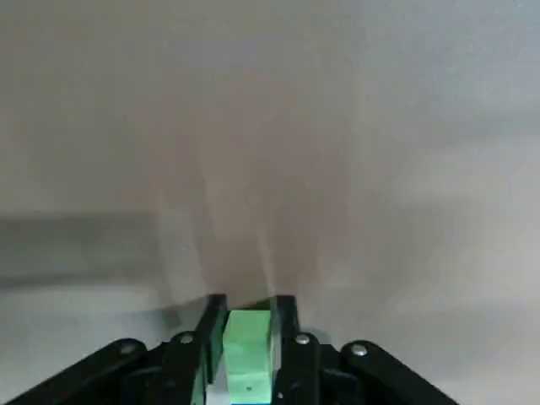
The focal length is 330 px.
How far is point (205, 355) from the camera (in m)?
0.11
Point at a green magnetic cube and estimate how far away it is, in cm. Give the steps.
Location: (247, 350)
Endpoints: (223, 357), (273, 357)
Apparent size = 273 - 223 = 50 px
True size ≈ 2.1 cm
Distance from the camera = focal length · true size / apparent size = 330 · 2.1 / 50 = 13.9 cm
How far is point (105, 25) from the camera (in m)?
0.12
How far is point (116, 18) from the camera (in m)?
0.12
